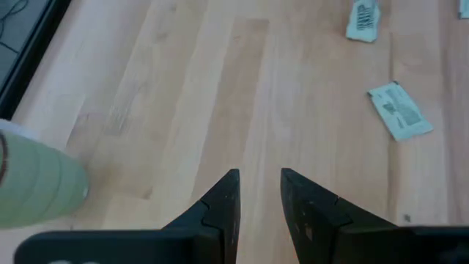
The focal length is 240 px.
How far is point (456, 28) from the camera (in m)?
0.254
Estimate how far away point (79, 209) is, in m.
0.272
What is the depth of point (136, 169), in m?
0.274
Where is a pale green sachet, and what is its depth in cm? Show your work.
Position in the image: (406, 122)
Edge pixels: (382, 86), (415, 135)
Span in pixels = sqrt((415 - 382)**2 + (135 - 86)**2) = 59 px
Physical span ~ 5.8 cm
Depth = focal length * physical span / span in pixels = 240 * 5.8 / 59 = 23.6 cm
